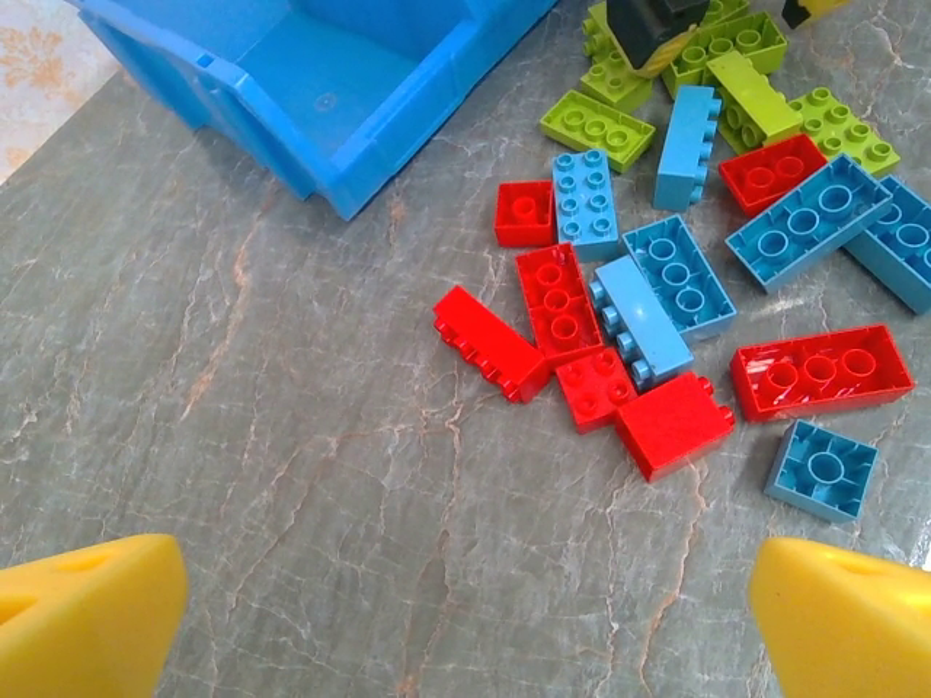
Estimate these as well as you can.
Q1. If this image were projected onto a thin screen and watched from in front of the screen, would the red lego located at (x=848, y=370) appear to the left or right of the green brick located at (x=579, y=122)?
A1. Right.

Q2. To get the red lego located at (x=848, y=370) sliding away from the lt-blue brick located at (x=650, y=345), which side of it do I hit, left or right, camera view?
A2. Left.

